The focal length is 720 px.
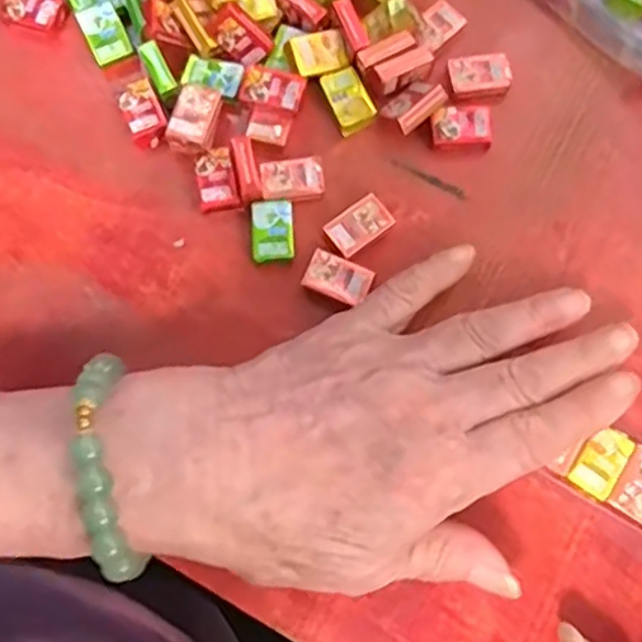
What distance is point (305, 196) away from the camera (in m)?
0.294

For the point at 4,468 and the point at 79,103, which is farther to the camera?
the point at 79,103

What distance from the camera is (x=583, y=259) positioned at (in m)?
0.294

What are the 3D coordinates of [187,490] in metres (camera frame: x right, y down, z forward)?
(-0.038, 0.048, 0.210)

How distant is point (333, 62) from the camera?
302mm

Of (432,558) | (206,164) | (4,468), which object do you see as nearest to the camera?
(4,468)

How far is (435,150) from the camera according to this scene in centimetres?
30.1

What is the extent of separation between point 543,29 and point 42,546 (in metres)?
0.284

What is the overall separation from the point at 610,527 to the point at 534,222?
0.122m

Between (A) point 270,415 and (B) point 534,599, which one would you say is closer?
(A) point 270,415

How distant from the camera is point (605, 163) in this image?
0.995 feet

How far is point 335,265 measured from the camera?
28.6 cm

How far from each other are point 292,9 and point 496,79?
0.305ft

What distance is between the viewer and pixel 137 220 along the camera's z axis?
30.0 cm

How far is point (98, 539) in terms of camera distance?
0.677 feet

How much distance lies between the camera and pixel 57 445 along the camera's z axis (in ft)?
0.697

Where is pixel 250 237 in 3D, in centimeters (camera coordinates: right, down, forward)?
(-2.8, -3.4, 29.2)

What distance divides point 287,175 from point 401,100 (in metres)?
0.058

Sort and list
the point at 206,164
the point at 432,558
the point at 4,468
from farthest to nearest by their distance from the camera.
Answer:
the point at 206,164, the point at 432,558, the point at 4,468

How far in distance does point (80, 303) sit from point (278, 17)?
0.483 feet

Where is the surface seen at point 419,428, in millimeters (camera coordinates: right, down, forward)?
(31, 34, 231)

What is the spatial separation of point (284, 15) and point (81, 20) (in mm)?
87
